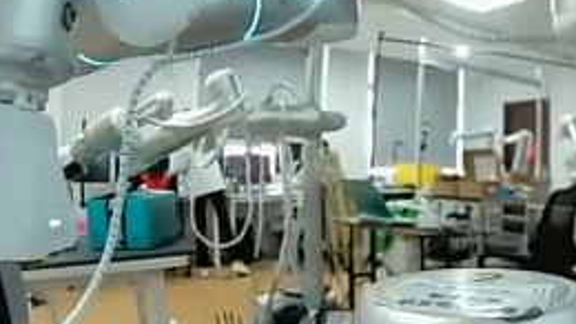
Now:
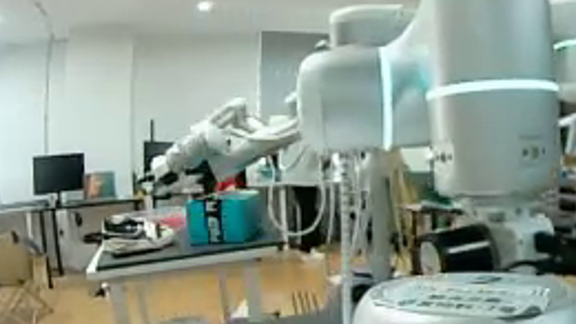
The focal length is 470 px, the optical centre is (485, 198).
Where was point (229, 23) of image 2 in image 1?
hidden
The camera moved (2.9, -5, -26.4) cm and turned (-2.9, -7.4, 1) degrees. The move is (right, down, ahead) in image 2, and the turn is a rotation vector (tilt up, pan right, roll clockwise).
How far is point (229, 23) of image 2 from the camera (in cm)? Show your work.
Match in image 1: hidden, so can't triangulate
Depth ≈ 421.0 cm
